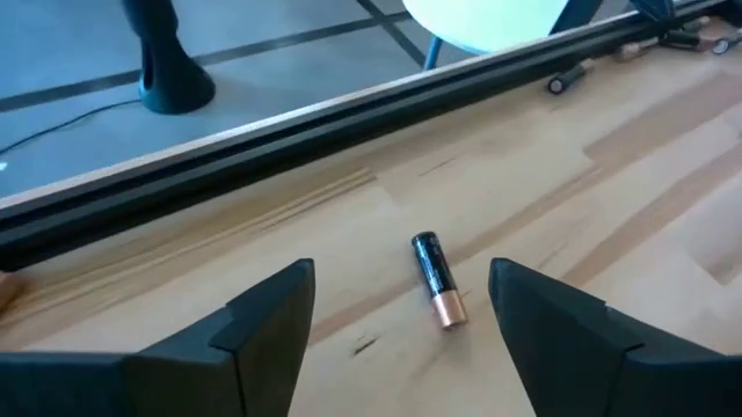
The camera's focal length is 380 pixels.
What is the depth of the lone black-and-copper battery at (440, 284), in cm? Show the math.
Actual size ≈ 4.8 cm
Edges: (422, 232), (455, 324)
Size in pixels = sqrt((455 - 422)^2 + (324 - 232)^2) = 98 px
Depth = focal length * actual size / size in pixels = 380 * 4.8 / 98 = 18.6 cm
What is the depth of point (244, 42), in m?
1.67
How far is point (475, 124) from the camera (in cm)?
26.2
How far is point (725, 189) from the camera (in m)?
0.26
